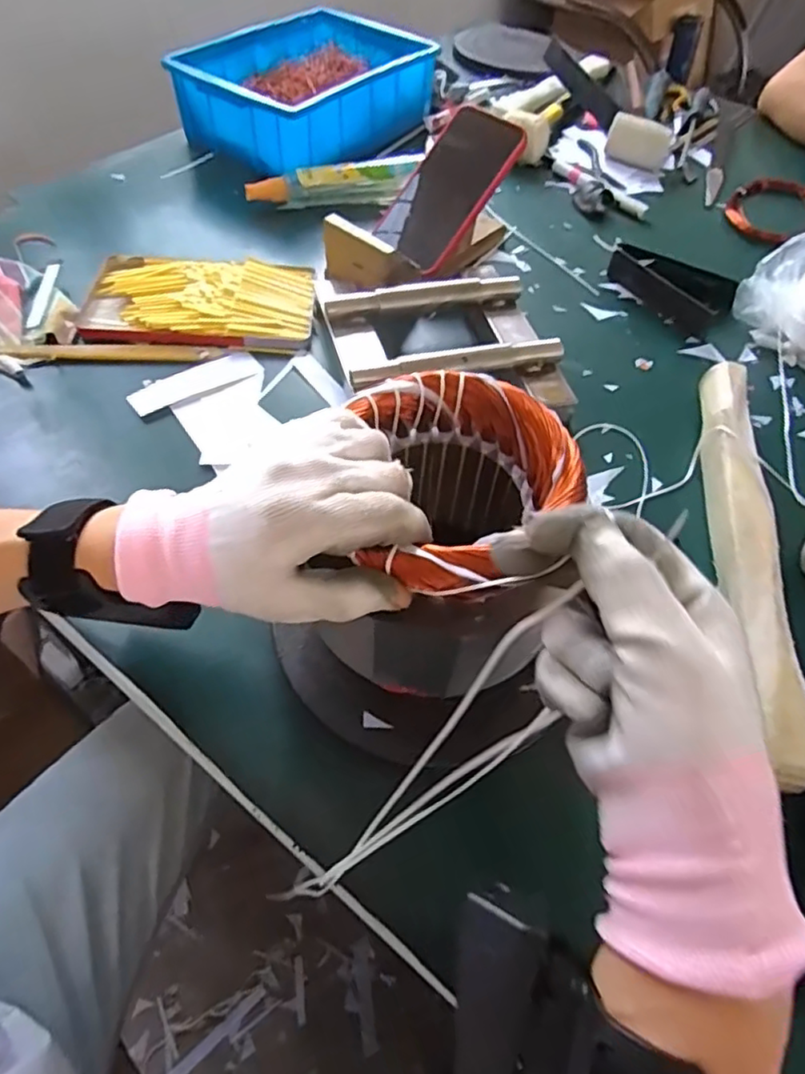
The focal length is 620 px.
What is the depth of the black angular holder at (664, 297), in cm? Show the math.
Edge pixels: (606, 271), (729, 313)
Physical size ~ 13.1 cm
Size in pixels = sqrt((729 - 606)**2 + (313 - 271)**2) = 130 px
Depth = focal length * physical size / size in pixels = 620 * 13.1 / 130 = 62.5 cm
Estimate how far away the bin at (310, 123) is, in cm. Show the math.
Edge pixels: (181, 125), (439, 53)
Physical size ~ 32.6 cm
Size in pixels = sqrt((439 - 181)**2 + (125 - 53)**2) = 268 px
Depth = focal length * physical size / size in pixels = 620 * 32.6 / 268 = 75.4 cm
